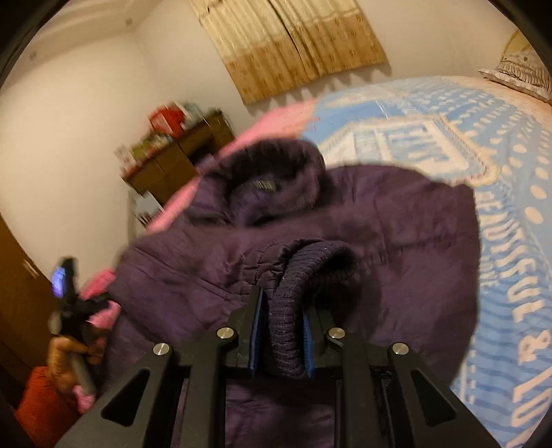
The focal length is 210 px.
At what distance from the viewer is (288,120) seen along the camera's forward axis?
0.791m

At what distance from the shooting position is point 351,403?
1.61 inches

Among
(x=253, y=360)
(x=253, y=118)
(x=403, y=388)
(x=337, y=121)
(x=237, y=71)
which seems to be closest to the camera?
(x=403, y=388)

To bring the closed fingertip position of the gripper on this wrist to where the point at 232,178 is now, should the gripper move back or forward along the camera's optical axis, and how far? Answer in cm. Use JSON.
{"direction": "forward", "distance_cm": 19.2}

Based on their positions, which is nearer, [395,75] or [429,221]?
[429,221]

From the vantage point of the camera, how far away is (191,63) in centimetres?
150.9

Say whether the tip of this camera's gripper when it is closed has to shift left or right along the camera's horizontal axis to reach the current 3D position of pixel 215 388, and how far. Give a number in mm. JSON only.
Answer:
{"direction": "left", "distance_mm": 19}

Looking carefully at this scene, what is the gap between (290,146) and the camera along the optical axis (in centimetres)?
24.6

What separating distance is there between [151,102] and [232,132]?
1012 millimetres

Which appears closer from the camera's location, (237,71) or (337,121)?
(337,121)

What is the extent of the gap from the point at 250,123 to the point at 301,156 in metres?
2.050

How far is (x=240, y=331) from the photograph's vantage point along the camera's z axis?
74mm

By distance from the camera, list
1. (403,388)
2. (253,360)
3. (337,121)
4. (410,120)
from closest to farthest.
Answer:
(403,388) < (253,360) < (410,120) < (337,121)

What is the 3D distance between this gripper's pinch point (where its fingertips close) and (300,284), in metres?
0.040

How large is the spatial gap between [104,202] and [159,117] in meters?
0.945

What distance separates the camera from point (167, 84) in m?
1.703

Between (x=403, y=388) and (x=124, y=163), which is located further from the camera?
(x=124, y=163)

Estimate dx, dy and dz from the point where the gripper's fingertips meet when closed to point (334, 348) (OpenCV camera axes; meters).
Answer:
(0.019, 0.005, -0.062)

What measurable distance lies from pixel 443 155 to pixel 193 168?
1.726 meters

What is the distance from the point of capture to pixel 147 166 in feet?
4.310

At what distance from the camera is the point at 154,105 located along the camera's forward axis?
1.648 metres

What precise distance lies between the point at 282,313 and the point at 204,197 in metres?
0.251

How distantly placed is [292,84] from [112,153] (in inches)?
67.34

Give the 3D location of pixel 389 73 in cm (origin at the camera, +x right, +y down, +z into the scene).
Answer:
(92.2, -134.5, 121.4)

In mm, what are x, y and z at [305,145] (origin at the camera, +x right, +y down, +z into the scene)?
(29, -101, 228)

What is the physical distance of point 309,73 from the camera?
141.0cm

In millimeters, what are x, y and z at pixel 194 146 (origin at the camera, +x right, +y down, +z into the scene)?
(-740, -749, 1607)
